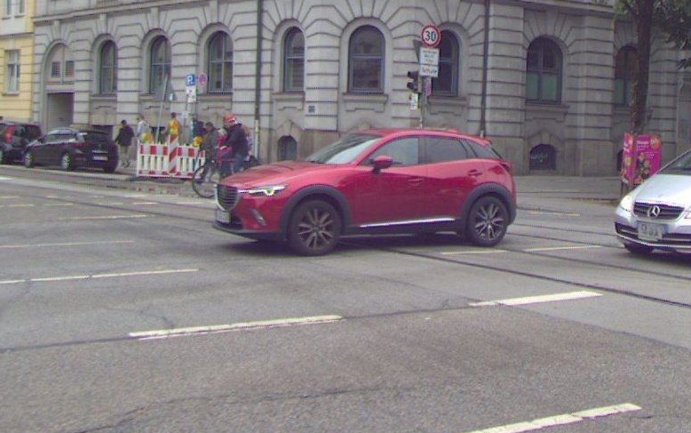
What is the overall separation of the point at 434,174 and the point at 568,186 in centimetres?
1298

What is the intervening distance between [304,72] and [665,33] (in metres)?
14.8

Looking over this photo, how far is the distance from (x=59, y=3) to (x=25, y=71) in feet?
14.8

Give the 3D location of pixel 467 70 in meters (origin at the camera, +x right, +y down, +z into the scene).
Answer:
(4.23, -4.84, 29.84)

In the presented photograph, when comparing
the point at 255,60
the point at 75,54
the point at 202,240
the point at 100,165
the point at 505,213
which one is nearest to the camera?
the point at 202,240

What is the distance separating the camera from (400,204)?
36.8ft

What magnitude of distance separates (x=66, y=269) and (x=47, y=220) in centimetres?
432

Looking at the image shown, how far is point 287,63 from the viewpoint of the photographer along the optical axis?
31090 millimetres

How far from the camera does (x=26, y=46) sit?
140 feet

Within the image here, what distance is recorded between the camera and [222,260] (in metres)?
9.27

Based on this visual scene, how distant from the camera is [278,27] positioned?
1201 inches

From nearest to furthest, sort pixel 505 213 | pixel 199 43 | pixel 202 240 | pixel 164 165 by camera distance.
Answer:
pixel 202 240, pixel 505 213, pixel 164 165, pixel 199 43

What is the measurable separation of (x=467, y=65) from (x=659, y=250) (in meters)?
19.9

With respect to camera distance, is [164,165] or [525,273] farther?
[164,165]

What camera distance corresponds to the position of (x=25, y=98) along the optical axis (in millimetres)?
42856

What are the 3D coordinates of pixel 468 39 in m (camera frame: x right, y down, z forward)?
(4.26, -5.84, 29.66)

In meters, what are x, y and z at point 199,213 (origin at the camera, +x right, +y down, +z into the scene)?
(-2.23, -0.05, 13.70)

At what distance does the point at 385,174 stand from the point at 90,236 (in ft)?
12.3

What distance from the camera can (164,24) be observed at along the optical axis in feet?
113

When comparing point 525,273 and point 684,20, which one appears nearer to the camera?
point 525,273

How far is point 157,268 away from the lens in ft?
28.8

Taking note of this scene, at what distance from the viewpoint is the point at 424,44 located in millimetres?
23083

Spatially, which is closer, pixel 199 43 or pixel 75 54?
pixel 199 43
